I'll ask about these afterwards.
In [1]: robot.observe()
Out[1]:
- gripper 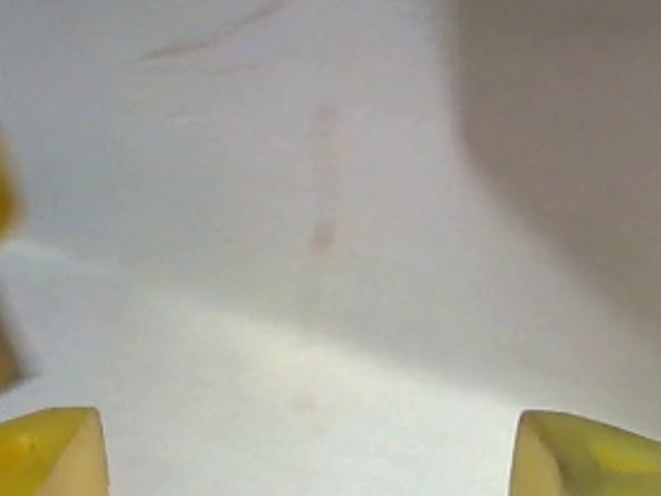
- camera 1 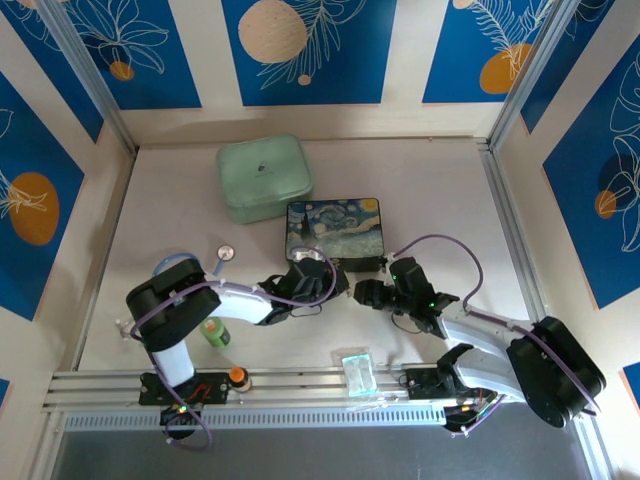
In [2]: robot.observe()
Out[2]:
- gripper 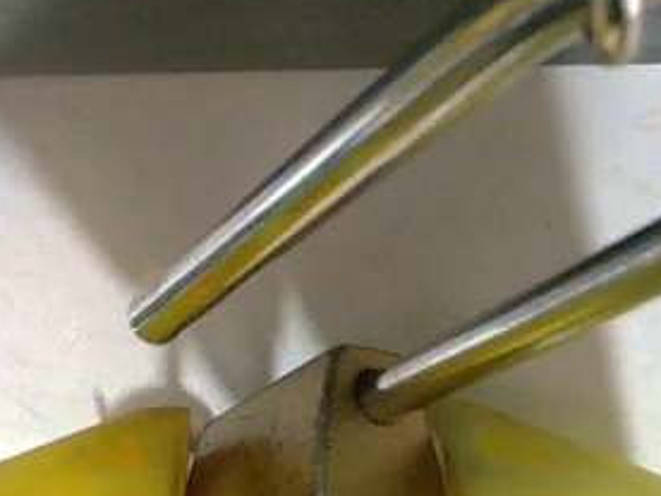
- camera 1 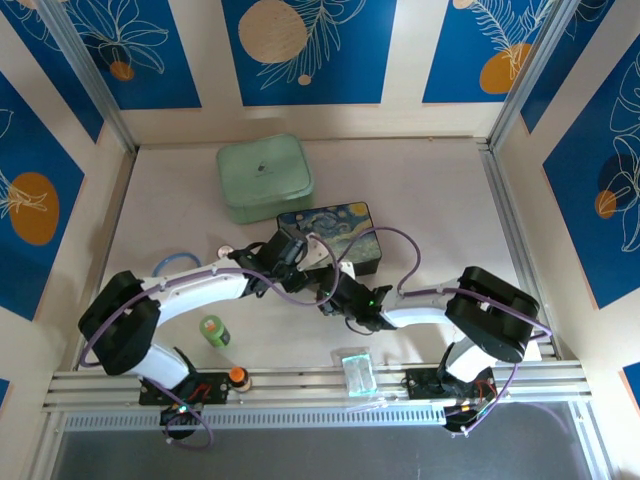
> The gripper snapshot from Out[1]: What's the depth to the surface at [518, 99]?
roughly 11.2 centimetres
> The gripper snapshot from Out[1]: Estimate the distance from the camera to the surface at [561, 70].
roughly 10.9 centimetres
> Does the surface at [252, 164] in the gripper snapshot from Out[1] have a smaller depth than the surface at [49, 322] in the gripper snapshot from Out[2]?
no
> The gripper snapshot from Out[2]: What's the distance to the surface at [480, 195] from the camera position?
roughly 9.7 centimetres
